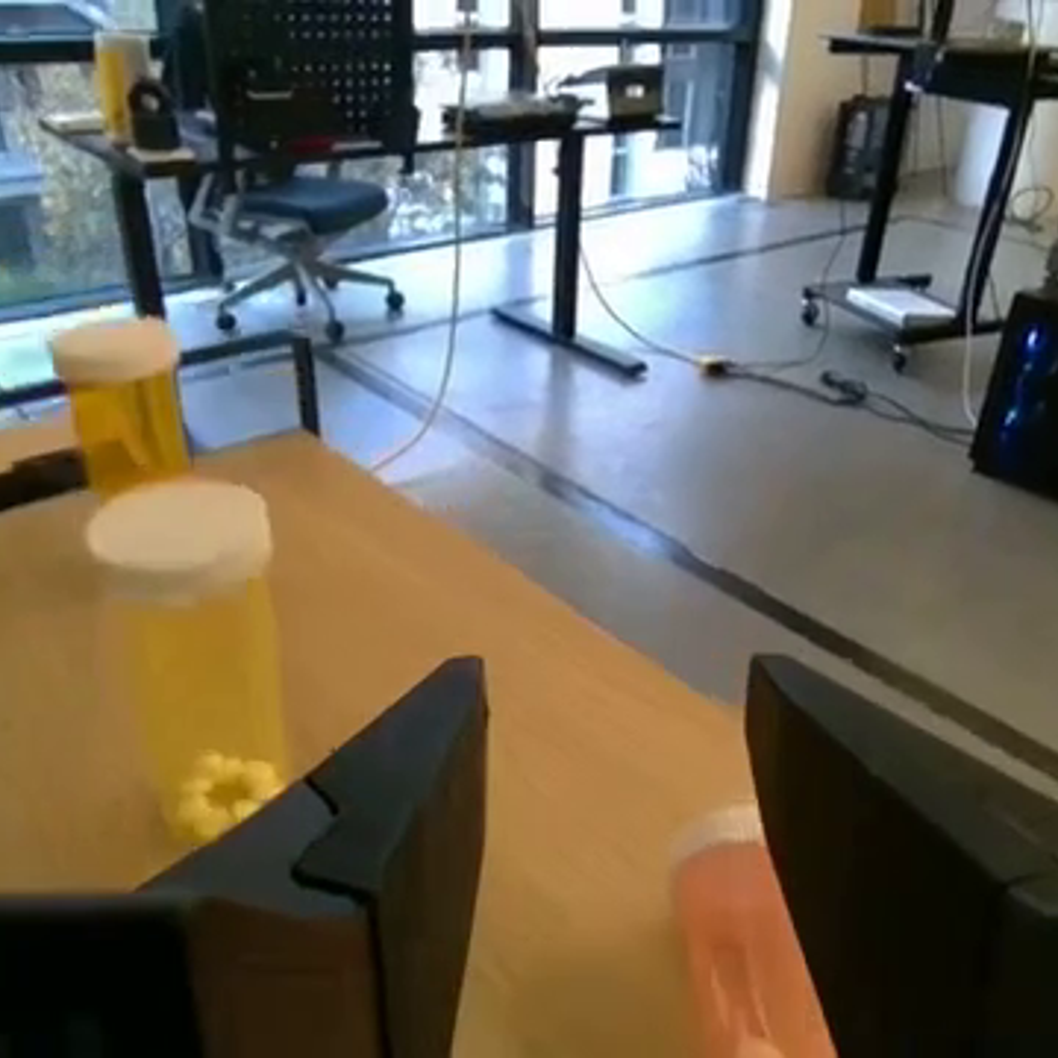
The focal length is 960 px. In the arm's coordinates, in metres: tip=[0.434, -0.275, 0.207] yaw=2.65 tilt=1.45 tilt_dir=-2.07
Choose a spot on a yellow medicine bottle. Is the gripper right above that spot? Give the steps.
Yellow medicine bottle: at (186, 662)
Spot straight below the gripper: (602, 1044)
Gap right in the picture ≈ -0.065 m
Gap up in the picture ≈ 0.033 m
Picture right, in the arm's axes = (cos(yaw), sin(yaw)) = (cos(2.65), sin(2.65)) = (-0.882, 0.472)
Picture up, in the arm's axes = (-sin(yaw), cos(yaw)) = (-0.472, -0.882)
Move = gap right · picture right + gap up · picture up = -0.065 · (-0.882, 0.472) + 0.033 · (-0.472, -0.882) = (0.042, -0.060) m
Goal = tip + move = (0.434, -0.275) + (0.042, -0.060) = (0.476, -0.335) m
Length of the move = √(0.042² + (-0.060)²) = 0.073 m
Lined up (within 0.02 m)? 0.073 ≥ 0.02, so no
